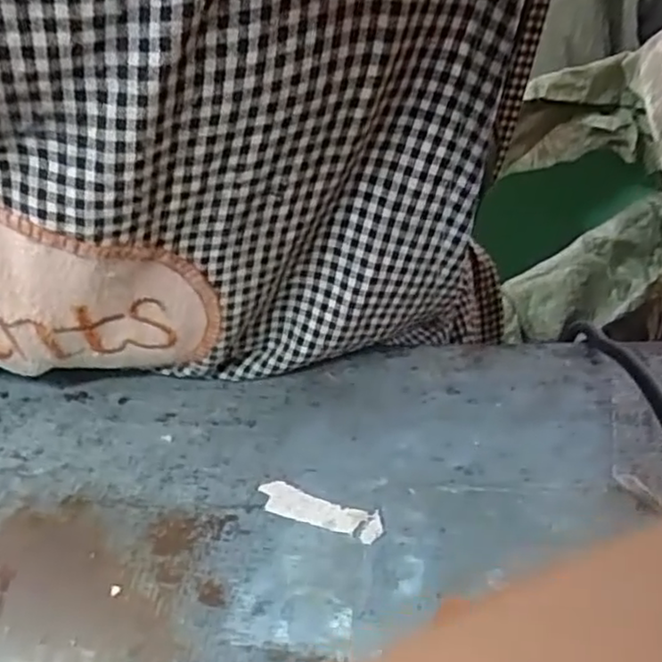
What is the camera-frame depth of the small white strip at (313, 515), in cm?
19.7
